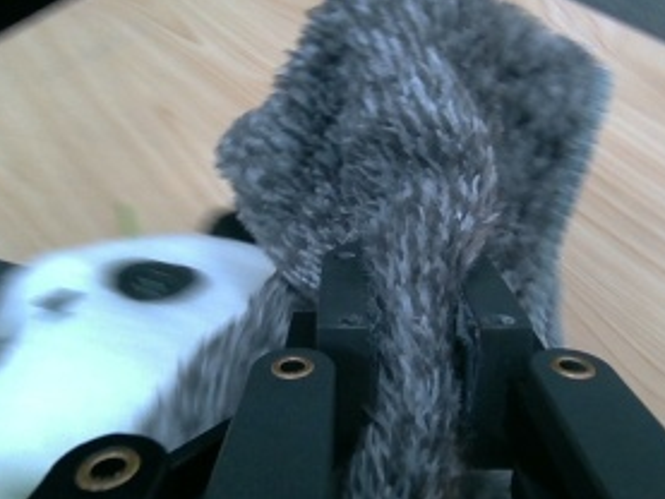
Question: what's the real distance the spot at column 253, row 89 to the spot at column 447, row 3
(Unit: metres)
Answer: 0.252 metres

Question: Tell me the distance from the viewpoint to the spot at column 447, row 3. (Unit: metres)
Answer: 0.099 metres

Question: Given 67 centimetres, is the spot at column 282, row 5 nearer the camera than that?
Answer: yes

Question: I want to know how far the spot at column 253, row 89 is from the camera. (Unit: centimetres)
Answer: 33.4 centimetres

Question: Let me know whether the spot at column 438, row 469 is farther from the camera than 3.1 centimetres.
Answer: yes

